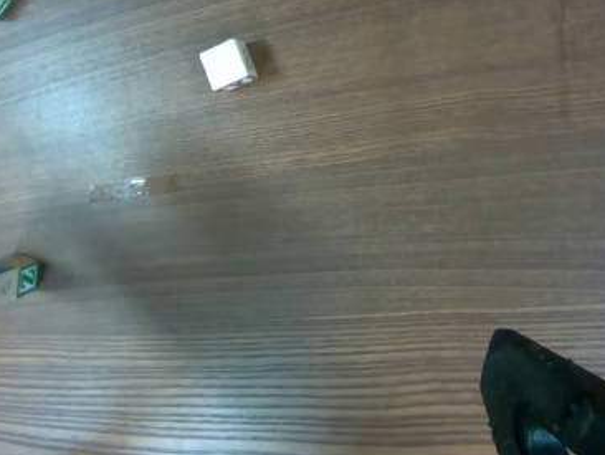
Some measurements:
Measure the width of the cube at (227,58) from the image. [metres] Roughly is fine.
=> 0.04 metres
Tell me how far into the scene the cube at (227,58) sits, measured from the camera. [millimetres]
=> 404 millimetres
